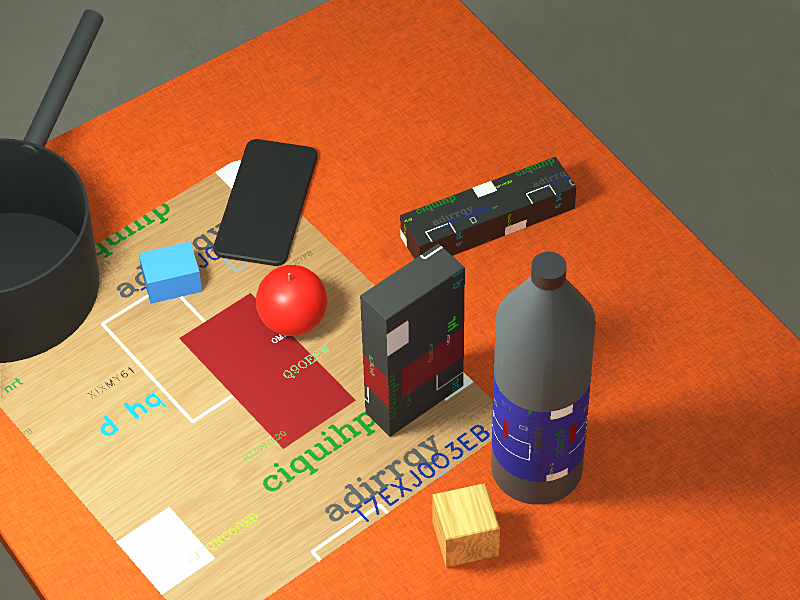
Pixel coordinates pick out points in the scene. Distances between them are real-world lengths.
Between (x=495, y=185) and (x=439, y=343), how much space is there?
26.1 centimetres

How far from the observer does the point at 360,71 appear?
8.252 ft

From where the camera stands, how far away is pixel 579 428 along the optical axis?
2.101 m

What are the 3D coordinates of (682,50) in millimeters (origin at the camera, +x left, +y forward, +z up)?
(-438, 3559, 387)

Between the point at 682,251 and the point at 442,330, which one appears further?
the point at 682,251

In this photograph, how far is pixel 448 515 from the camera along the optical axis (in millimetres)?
2108

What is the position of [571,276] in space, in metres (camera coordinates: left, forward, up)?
(-0.175, 2.339, 0.024)

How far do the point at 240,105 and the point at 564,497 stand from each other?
0.602 metres

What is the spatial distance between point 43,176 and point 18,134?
1165 millimetres

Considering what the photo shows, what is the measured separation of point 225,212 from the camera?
238.6 centimetres

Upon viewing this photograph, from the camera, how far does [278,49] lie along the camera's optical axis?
2537 millimetres

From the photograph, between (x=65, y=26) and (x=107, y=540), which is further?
(x=65, y=26)

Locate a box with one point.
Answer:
(413, 339)

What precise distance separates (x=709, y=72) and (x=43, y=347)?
5.089 feet

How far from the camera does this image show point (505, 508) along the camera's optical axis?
7.124 feet

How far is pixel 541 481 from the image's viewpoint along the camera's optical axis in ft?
7.025

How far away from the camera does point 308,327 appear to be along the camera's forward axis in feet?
7.439

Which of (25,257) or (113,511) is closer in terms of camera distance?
(113,511)
